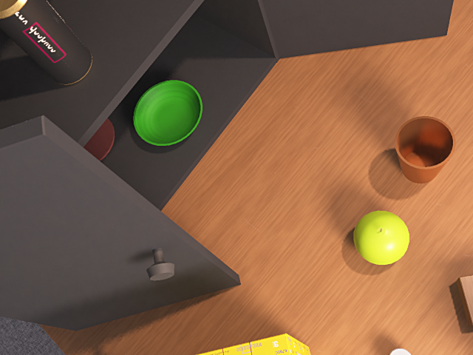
how far apart the cup at <423, 148> and the bowl at <168, 112>
Answer:
15.4 inches
Work out how far the cup at <423, 148> is from the camera's viewpoint.
Answer:
30.6 inches
Estimate how far from the lens the bowl at <168, 112> is.
Answer:
34.9 inches
